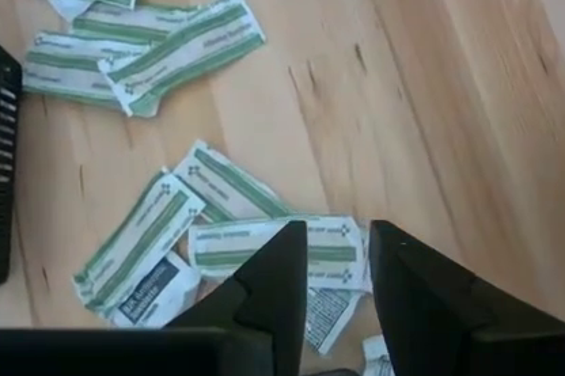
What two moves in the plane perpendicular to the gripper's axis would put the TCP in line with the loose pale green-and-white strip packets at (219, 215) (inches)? The alignment correction needed for the loose pale green-and-white strip packets at (219, 215) in the gripper's frame is 1.9 in left and 1.5 in down.
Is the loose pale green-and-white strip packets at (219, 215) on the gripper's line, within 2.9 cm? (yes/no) No
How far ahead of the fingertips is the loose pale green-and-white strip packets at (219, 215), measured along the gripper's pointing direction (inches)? The loose pale green-and-white strip packets at (219, 215) is 3.7 in ahead.
